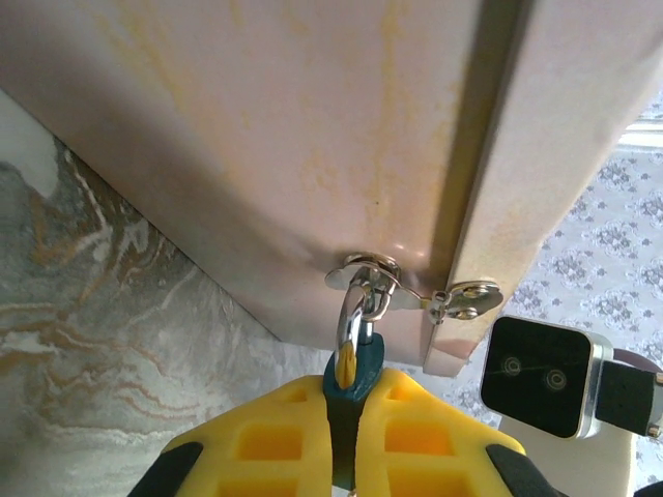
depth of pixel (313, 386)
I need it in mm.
85
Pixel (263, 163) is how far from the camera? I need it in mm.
65
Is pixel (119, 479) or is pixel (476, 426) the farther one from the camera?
pixel (119, 479)
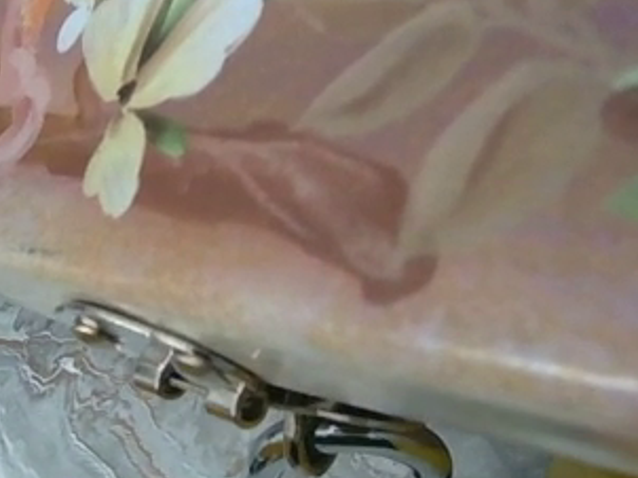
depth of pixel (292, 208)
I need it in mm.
51
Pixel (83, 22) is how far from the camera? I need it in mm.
77
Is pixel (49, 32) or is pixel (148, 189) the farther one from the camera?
pixel (49, 32)
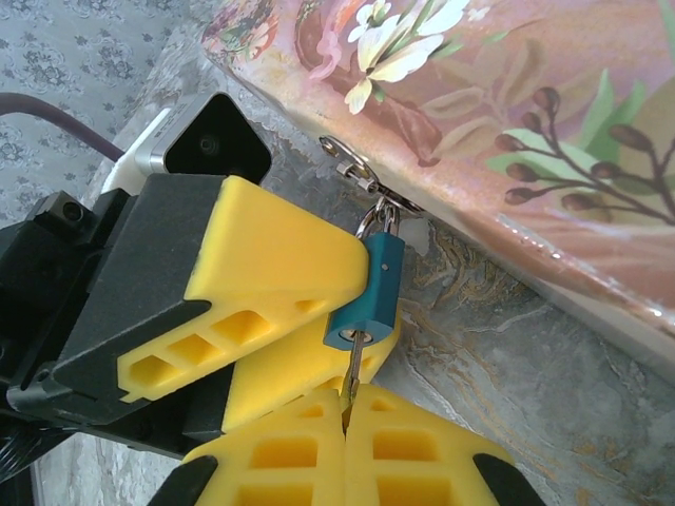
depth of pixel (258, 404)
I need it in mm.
121
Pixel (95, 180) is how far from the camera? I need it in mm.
549
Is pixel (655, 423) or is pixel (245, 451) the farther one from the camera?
pixel (655, 423)
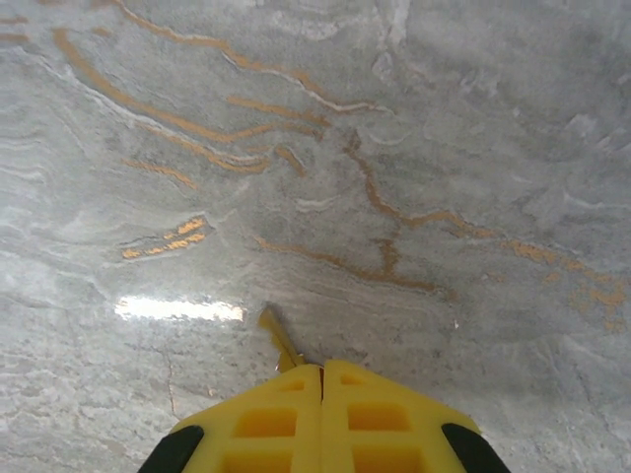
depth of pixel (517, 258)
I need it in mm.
86
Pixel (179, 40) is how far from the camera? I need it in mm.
80
